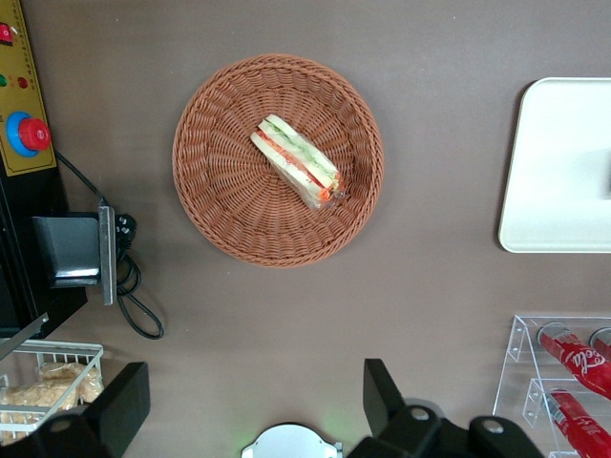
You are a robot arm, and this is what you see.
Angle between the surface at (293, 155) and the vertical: 45 degrees
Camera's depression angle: 73 degrees
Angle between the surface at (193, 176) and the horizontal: 59 degrees
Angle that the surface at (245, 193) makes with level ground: 1 degree
